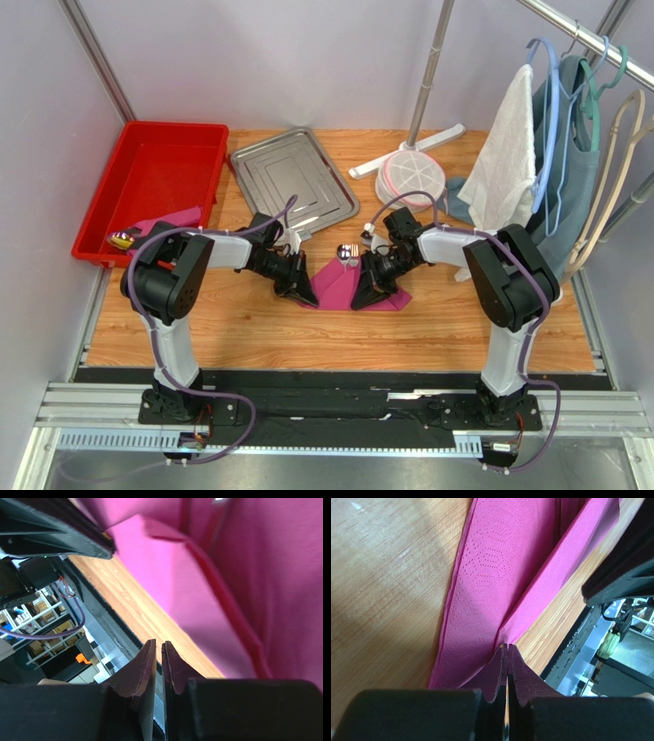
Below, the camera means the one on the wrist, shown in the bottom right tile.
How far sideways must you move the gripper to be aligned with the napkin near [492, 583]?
Left: 0.7 centimeters
